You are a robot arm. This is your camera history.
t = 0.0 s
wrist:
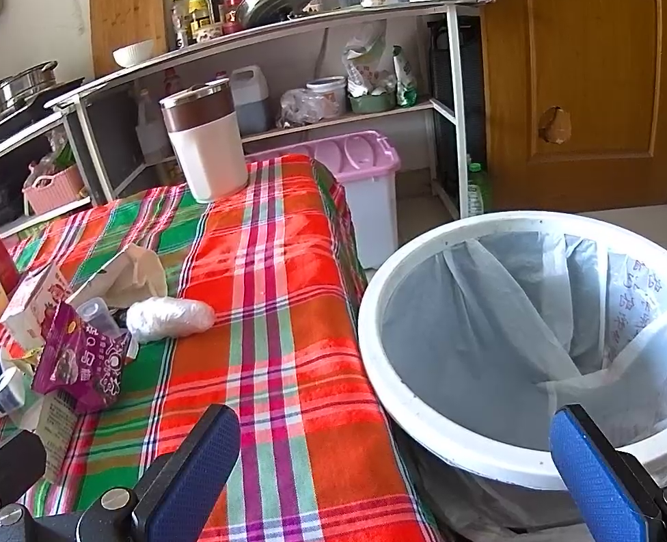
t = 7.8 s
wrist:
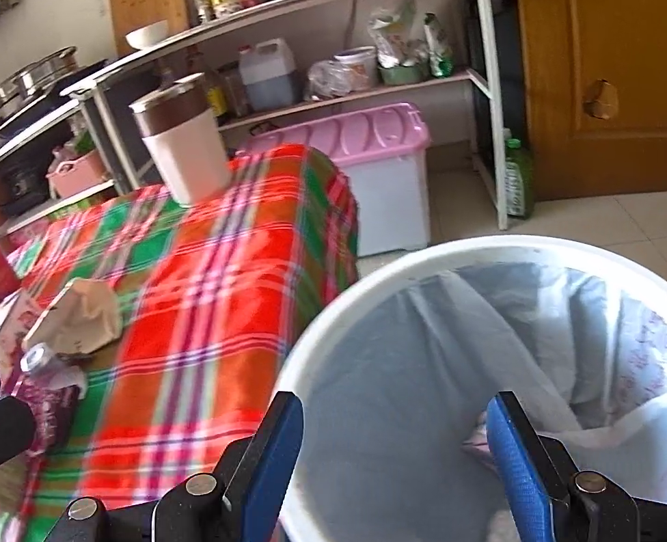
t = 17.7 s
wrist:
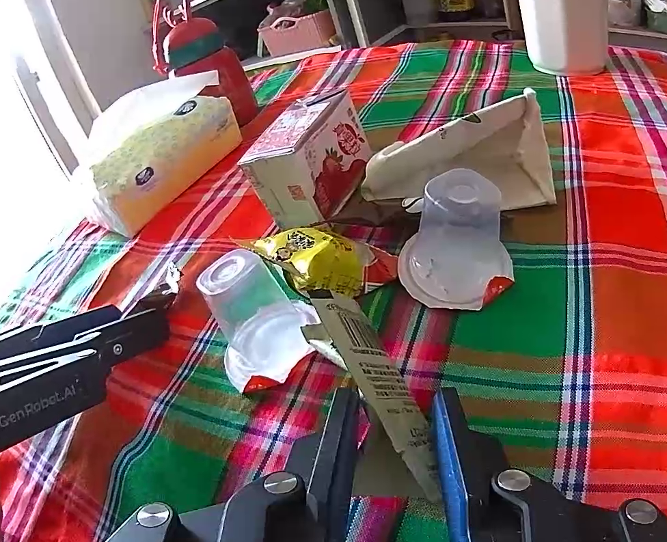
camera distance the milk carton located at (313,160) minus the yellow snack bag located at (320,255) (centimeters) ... 4.5
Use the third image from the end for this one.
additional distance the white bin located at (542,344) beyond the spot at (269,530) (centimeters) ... 19.0
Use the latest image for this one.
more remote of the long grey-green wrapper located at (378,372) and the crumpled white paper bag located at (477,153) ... crumpled white paper bag
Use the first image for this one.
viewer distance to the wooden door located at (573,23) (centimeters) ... 93.6
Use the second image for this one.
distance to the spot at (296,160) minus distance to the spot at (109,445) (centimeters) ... 27.7
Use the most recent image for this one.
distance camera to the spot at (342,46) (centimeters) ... 96.1
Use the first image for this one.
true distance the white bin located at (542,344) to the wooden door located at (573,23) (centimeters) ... 111.8
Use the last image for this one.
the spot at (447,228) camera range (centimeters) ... 17.0
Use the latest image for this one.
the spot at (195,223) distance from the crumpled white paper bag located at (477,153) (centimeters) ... 18.7
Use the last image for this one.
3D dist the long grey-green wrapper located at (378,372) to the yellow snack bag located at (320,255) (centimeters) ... 5.2
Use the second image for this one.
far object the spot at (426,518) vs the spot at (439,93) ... spot at (439,93)
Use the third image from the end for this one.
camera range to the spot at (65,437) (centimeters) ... 20.9
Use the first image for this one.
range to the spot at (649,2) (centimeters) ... 84.3
